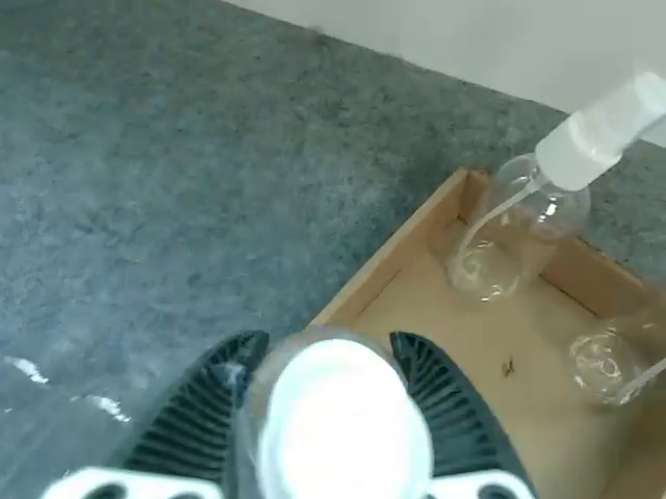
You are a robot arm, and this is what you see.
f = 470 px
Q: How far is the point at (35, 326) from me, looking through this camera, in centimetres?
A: 25.0 cm
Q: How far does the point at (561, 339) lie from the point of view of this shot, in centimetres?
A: 24.6 cm
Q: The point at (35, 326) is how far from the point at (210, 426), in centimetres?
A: 21.4 cm
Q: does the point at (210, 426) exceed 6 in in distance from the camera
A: No
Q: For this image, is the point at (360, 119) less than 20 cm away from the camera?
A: No
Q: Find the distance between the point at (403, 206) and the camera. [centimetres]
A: 28.5 cm
